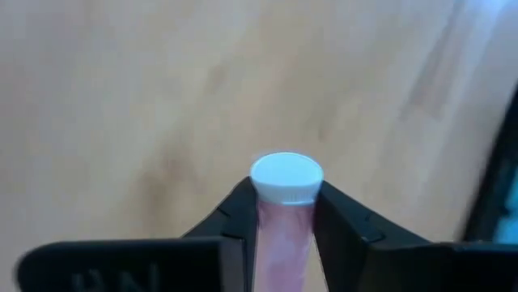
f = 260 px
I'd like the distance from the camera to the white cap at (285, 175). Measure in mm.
about 95 millimeters
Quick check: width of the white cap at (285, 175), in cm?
about 2.6 centimeters
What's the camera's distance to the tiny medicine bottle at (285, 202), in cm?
about 9.1 centimeters
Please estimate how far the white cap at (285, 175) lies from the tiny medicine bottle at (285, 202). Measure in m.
about 0.010 meters
